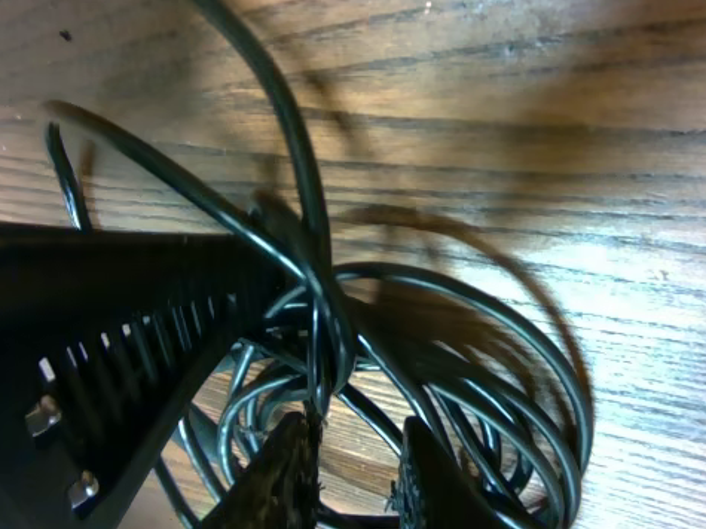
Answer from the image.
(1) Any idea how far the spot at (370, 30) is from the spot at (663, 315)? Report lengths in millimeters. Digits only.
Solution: 84
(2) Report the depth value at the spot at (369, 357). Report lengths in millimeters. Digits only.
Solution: 125
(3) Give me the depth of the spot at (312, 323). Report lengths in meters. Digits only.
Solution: 0.116
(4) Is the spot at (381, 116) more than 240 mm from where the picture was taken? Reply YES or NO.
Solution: NO.
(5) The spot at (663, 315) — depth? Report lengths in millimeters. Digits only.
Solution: 99
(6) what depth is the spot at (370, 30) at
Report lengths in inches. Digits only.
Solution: 3.7
